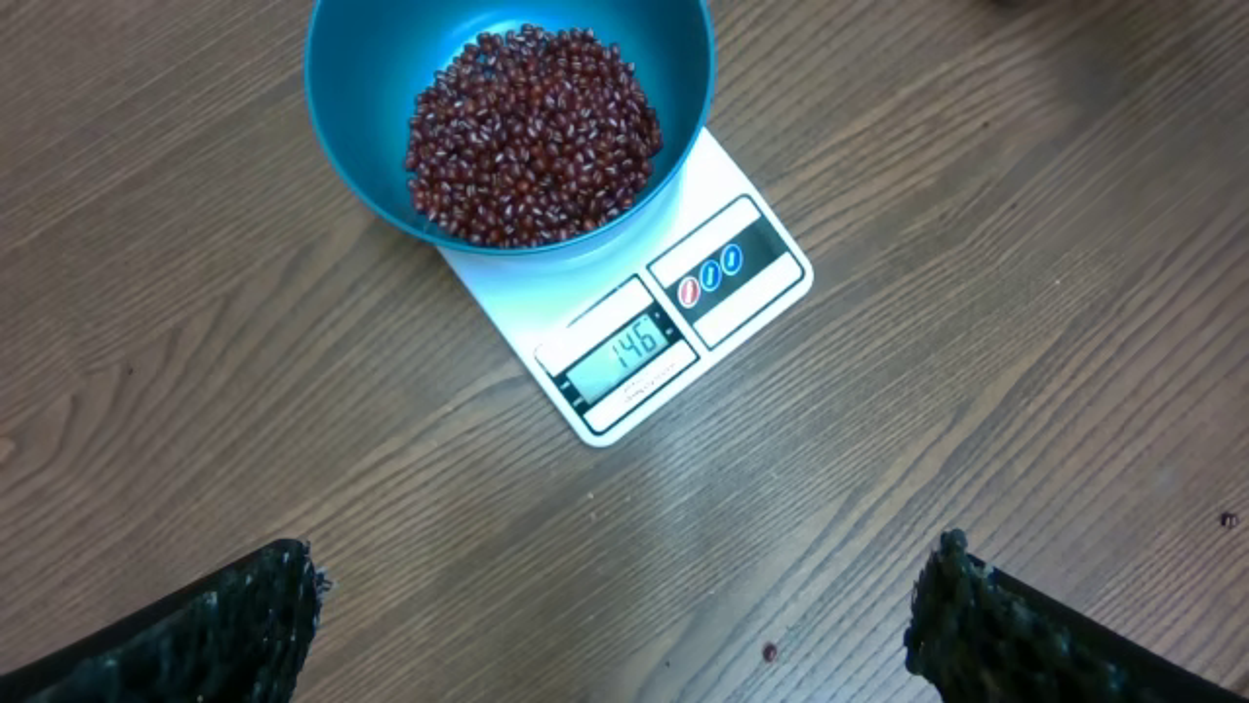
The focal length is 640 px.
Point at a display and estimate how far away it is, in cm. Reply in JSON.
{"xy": [621, 354], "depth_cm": 33.0}
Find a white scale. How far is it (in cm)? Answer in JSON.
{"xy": [621, 313], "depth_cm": 32.9}
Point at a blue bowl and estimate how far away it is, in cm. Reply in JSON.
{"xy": [383, 41], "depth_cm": 29.6}
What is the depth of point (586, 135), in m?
0.304
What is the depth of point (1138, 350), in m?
0.353
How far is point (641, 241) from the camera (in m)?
0.332
